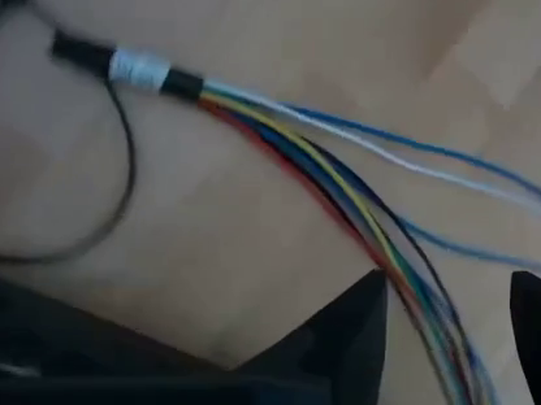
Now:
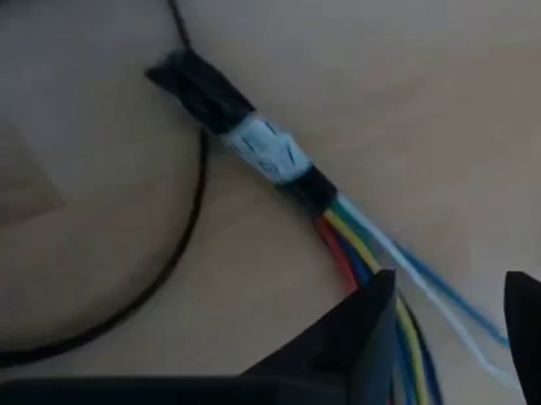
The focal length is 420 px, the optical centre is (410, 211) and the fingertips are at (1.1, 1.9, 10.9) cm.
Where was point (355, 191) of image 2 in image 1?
[223, 75]
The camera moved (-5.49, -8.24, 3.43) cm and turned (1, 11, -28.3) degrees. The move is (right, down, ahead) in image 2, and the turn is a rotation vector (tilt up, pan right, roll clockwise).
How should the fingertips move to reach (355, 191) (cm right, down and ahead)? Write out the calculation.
Same point in image 1: (223, 75)
Lens distortion: small
With the camera's turn undone = (223, 75) rotated by (-1, -11, 28.3) degrees = (219, -28)
Disparity in y = -28 - 191 = -219 px
Pixels from centre = -28 - 211 = -239 px
Depth = (focal length * move down - pixels from centre * move ahead) / disparity = (420 * (-8.24) - (-239) * 3.43) / (-219) = (-3460.8 - (-819.77)) / (-219) = -2641.03 / (-219) = 12.1 cm
Right of the camera = (x - centre x) * depth / focal length = (355 - 410) * 12.1 / 420 = -1.6 cm
Down from the camera = (y - centre y) * depth / focal length = (191 - 211) * 12.1 / 420 = -0.6 cm
From the fingertips = (right, down, depth) - fingertips = (-1.6, -0.6, 12.1) - (1.1, 1.9, 10.9) = (-2.7, -2.5, 1.2) cm
Between the fingers? no
